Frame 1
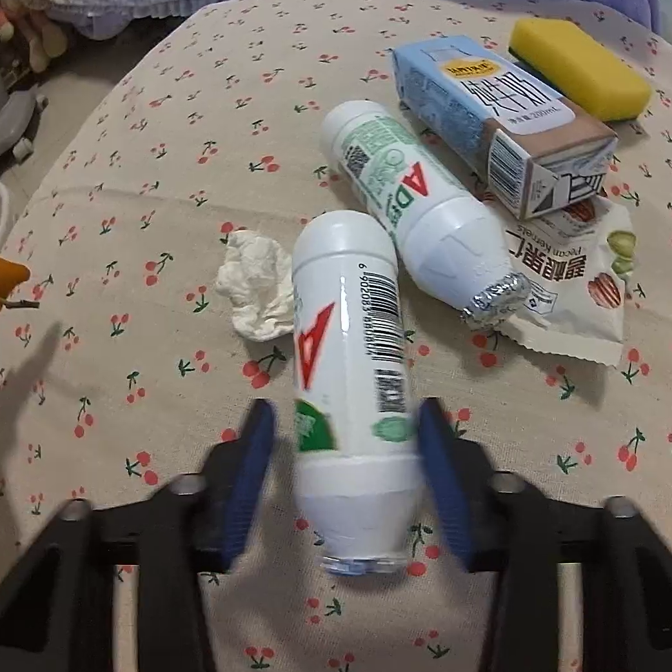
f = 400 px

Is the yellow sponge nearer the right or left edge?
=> right
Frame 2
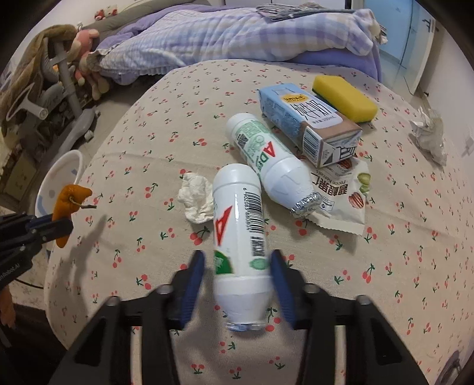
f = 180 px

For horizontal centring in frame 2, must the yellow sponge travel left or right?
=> left
